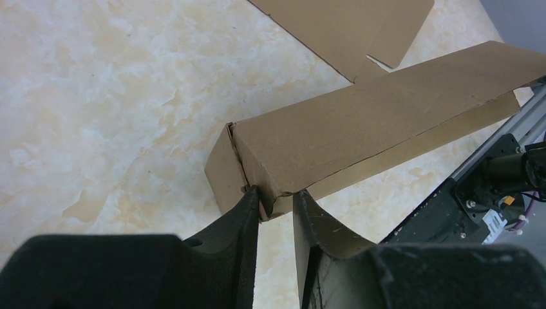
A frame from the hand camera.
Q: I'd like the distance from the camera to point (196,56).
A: Point (196,56) is at a depth of 35.0 cm.
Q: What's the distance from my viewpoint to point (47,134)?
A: The camera is separated from point (47,134) by 28.3 cm.
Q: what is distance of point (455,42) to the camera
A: The depth at point (455,42) is 52.3 cm.
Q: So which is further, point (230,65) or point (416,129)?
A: Of point (230,65) and point (416,129), the one with the larger depth is point (230,65).
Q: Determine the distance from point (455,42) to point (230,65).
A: As the crow flies, point (455,42) to point (230,65) is 44.1 cm.
